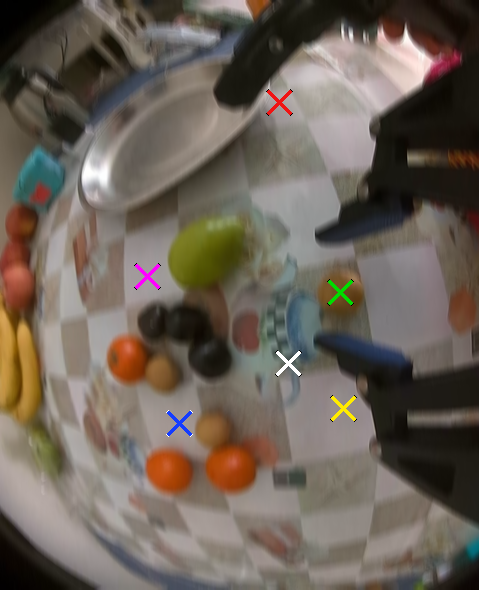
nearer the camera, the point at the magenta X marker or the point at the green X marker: The point at the green X marker.
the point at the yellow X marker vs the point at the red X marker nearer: The point at the yellow X marker.
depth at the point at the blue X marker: 14.6cm.
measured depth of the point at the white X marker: 13.4cm.
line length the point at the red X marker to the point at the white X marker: 23.2cm.
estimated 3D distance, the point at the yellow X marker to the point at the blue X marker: 12.1cm.
